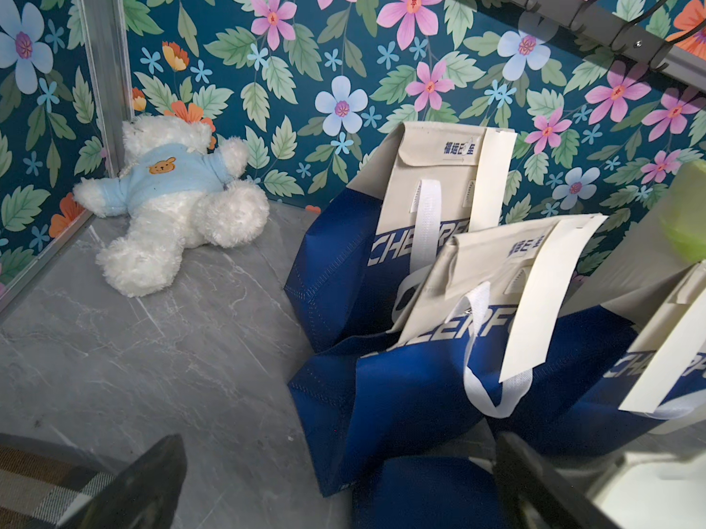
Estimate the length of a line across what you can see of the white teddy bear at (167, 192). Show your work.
Physical size ≈ 18.6 cm
Opposite edges: (137, 118), (189, 247)
Size in the image = √((189 - 137)² + (247 - 118)²) = 139 px
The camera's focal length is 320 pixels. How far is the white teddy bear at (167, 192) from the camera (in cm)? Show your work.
Depth = focal length × physical size / size in the image = 320 × 18.6 / 139 = 42.8 cm
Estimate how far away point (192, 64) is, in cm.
49.5
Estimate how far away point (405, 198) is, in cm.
28.4
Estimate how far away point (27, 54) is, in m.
0.371
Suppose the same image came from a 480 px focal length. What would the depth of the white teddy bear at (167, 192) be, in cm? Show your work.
Depth = focal length × physical size / size in the image = 480 × 18.6 / 139 = 64.2 cm
